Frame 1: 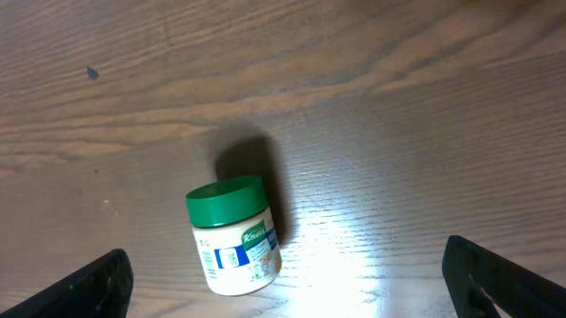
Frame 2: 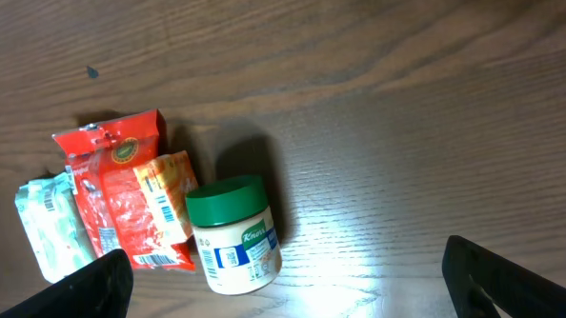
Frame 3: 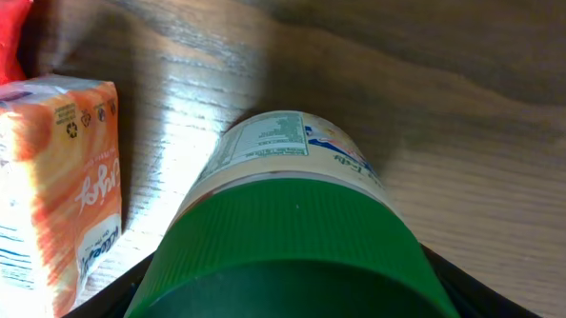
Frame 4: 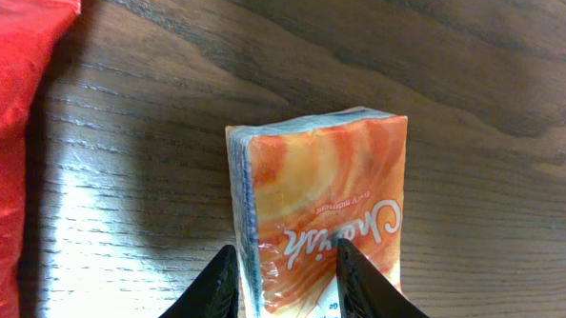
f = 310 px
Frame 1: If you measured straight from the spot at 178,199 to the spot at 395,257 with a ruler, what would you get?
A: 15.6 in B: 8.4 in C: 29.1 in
B
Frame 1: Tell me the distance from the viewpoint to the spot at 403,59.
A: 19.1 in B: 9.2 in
B
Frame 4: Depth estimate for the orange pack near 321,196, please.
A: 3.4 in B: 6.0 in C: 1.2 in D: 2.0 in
A
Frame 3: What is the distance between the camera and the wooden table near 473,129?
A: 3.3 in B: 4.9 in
B
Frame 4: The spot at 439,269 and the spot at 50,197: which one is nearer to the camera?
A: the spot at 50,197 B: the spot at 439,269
A
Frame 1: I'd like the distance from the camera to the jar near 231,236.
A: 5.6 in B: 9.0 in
B
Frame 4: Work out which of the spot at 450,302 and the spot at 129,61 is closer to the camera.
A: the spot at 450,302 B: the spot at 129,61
B
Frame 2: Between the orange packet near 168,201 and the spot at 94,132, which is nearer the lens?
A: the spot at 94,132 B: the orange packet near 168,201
B
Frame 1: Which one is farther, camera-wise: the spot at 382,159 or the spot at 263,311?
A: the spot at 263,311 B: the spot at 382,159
A
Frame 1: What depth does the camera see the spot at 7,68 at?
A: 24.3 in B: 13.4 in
B
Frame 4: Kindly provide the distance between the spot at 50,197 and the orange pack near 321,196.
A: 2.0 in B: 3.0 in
B
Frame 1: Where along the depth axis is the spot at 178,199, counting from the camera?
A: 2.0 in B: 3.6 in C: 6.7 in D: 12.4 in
D
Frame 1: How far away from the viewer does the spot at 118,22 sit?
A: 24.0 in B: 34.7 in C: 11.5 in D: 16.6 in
C
